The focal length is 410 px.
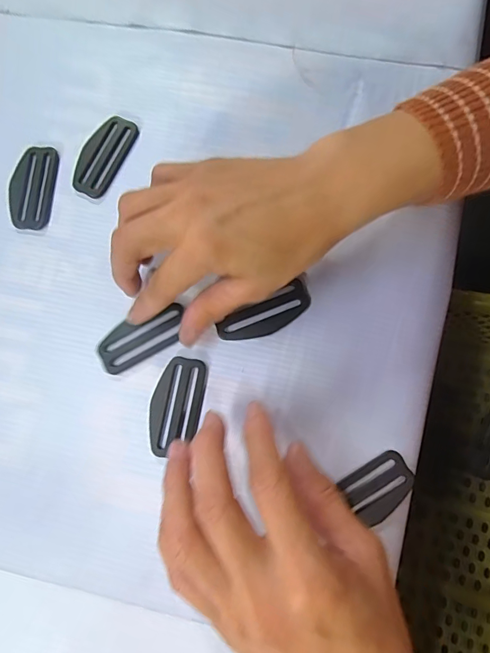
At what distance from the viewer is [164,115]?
0.941 ft

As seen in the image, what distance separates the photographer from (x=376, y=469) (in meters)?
0.235

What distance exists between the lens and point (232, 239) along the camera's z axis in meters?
0.196

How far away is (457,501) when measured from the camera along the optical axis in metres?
0.384

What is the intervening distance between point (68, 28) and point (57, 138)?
86 millimetres

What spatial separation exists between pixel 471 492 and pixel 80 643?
0.337 metres

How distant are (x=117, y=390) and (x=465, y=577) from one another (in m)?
0.346

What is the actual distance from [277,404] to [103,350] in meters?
0.112

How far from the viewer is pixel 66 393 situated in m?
0.255

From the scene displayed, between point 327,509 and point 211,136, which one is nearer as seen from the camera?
point 327,509

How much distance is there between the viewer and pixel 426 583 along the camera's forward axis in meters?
0.373

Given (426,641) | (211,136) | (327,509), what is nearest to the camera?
(327,509)

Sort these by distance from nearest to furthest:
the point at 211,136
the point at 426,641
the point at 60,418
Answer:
the point at 60,418 < the point at 211,136 < the point at 426,641

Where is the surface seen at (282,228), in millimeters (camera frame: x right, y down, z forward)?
(18, -46, 197)

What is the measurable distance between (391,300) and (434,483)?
9.14 inches

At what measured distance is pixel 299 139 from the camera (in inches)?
11.00

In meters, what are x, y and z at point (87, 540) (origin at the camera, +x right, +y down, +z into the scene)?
(-0.090, 0.123, 0.239)

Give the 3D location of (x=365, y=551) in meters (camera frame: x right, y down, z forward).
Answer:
(0.052, 0.096, 0.178)

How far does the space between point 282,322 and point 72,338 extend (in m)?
0.132

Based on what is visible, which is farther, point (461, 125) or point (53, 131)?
point (53, 131)

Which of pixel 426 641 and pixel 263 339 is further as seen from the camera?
pixel 426 641

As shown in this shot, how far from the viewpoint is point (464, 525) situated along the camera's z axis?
1.242 ft

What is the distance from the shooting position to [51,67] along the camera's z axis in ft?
0.968
